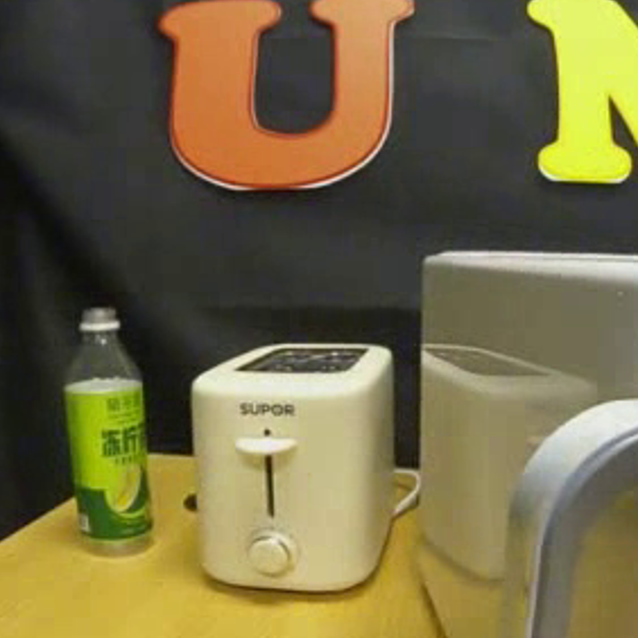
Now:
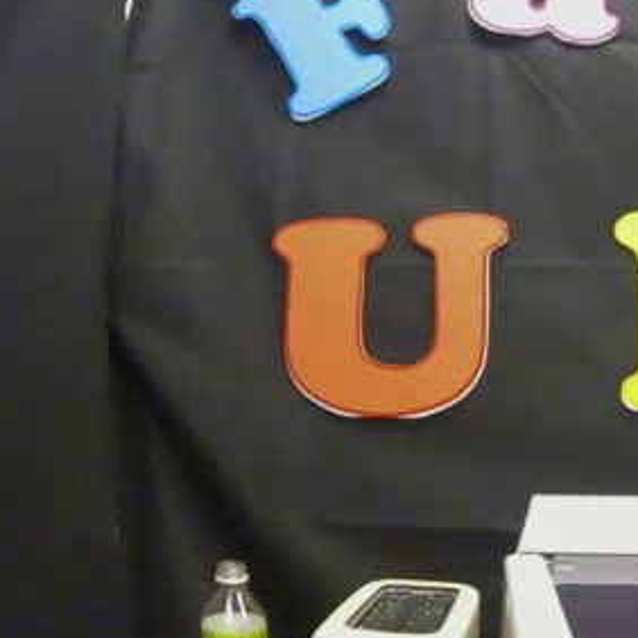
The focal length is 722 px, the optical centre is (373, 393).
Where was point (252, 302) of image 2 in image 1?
[136, 81]
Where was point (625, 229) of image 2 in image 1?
[539, 9]
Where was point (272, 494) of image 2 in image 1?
[153, 277]
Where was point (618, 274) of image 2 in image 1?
[532, 48]
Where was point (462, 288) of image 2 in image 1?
[364, 58]
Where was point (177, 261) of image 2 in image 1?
[57, 55]
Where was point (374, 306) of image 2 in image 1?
[267, 78]
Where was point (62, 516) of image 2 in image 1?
out of view
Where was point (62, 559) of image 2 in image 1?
out of view
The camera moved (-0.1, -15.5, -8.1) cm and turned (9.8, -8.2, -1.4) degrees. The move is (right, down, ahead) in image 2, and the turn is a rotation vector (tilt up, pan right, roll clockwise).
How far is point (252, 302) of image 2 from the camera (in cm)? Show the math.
In image 1: (136, 81)
Lens distortion: too large to triangulate
Depth ≈ 101.1 cm
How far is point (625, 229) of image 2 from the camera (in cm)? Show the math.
In image 1: (539, 9)
Lens distortion: too large to triangulate
Depth ≈ 92.2 cm
